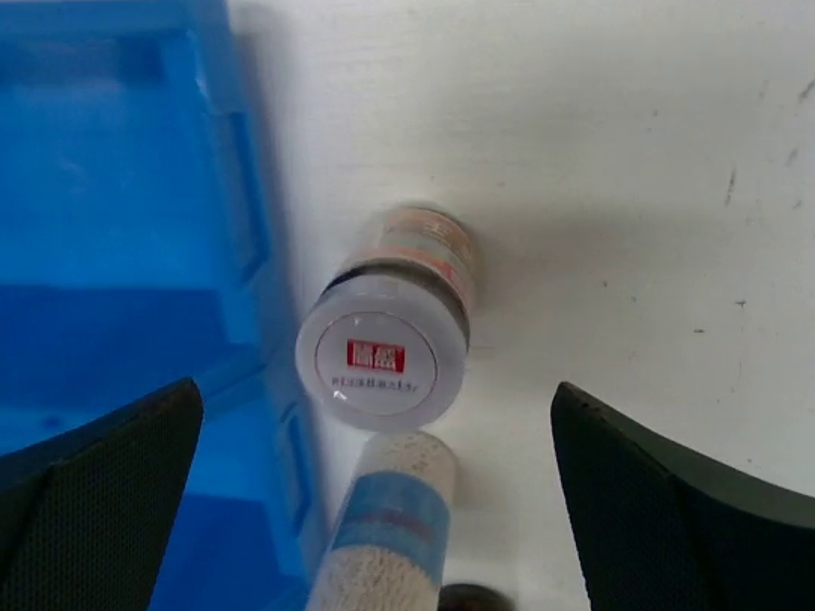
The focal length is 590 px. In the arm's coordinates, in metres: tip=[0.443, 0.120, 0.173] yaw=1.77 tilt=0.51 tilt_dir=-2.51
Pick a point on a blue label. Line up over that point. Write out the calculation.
Blue label: at (396, 512)
Going straight down, the gripper lands at: (422, 304)
Gap right in the picture ≈ -0.017 m
Gap up in the picture ≈ -0.124 m
Picture right, in the arm's axes = (cos(yaw), sin(yaw)) = (cos(1.77), sin(1.77)) = (-0.198, 0.980)
Picture up, in the arm's axes = (-sin(yaw), cos(yaw)) = (-0.980, -0.198)
Move = gap right * picture right + gap up * picture up = -0.017 * (-0.198, 0.980) + (-0.124) * (-0.980, -0.198) = (0.125, 0.008) m
Goal = tip + move = (0.443, 0.120) + (0.125, 0.008) = (0.568, 0.128) m
Distance to move = sqrt(0.125^2 + 0.008^2) = 0.125 m
Lined up before the move (within 0.02 m)? 0.125 >= 0.02, so no
